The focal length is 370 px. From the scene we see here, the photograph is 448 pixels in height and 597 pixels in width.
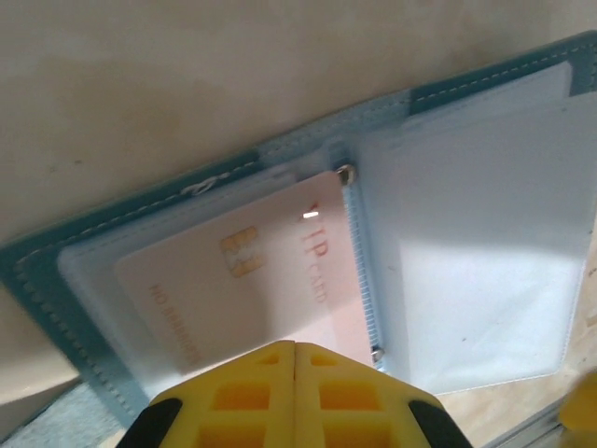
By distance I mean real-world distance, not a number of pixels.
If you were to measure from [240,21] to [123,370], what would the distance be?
8.6 cm

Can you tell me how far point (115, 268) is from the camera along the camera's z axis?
7.9 cm

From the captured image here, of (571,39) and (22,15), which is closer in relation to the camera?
(22,15)

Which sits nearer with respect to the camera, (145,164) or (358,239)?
(145,164)

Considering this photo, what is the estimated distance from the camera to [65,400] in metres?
0.092

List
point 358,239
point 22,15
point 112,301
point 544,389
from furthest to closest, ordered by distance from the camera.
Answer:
1. point 544,389
2. point 358,239
3. point 112,301
4. point 22,15

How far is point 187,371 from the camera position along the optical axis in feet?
0.312

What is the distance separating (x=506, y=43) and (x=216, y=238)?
9.8 cm

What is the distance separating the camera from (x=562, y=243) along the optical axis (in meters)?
0.112

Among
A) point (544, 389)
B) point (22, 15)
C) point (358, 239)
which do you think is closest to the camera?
point (22, 15)

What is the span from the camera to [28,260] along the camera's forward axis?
0.245 feet

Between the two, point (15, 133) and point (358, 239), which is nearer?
point (15, 133)

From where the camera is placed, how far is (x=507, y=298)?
4.62 inches

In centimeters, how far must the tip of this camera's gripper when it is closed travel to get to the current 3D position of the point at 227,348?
1.8

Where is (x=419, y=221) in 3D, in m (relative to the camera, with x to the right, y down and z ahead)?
(0.034, -0.001, 0.098)

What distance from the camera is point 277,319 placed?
100 mm

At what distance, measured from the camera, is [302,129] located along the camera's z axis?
89 millimetres

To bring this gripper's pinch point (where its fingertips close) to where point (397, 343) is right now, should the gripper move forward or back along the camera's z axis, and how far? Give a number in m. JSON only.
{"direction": "forward", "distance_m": 0.027}

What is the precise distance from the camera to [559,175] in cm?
9.9

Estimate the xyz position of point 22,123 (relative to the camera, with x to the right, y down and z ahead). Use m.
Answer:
(-0.049, -0.019, 0.066)

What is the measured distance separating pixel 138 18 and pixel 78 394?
3.50 inches

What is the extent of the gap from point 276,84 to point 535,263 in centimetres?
9.5

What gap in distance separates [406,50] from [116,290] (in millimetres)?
91

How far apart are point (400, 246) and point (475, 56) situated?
0.188ft

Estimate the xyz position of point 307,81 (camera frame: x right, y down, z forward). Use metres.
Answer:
(0.003, -0.034, 0.085)

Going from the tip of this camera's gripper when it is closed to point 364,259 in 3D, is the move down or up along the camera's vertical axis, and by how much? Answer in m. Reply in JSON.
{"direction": "up", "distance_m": 0.025}

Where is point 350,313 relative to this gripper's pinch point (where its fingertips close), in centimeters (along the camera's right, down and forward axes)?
(1.7, -0.8, 1.6)
